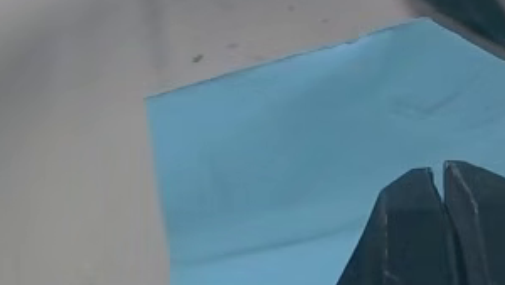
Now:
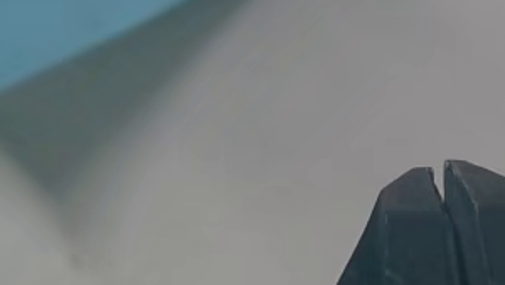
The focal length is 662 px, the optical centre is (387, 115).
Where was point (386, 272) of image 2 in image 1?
on the gripper
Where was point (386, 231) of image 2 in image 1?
on the gripper
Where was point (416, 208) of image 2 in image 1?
on the gripper
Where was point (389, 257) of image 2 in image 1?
on the gripper
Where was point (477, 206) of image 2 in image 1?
on the gripper
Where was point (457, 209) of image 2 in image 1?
on the gripper
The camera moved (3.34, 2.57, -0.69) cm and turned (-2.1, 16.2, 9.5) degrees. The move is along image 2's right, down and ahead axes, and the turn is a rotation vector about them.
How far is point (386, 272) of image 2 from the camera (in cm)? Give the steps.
Match in image 1: it moves with the camera, so can't triangulate
Estimated depth ≈ 6.8 cm
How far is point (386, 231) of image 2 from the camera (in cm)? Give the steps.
Match in image 1: it moves with the camera, so can't triangulate
Estimated depth ≈ 7.3 cm
